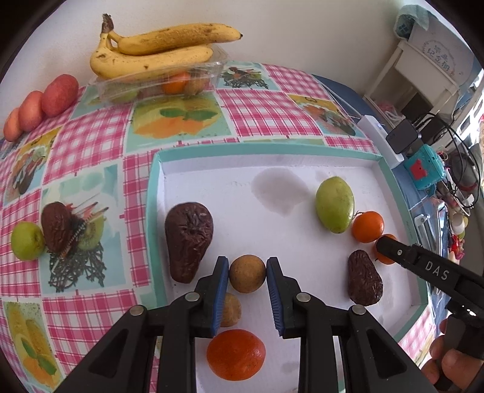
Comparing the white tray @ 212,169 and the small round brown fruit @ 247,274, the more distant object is the white tray.
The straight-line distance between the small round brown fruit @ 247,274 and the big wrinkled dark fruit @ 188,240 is 4.3 cm.
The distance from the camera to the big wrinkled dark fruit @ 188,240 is 11.2 cm.
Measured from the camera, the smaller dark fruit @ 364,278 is 13.1 cm away.
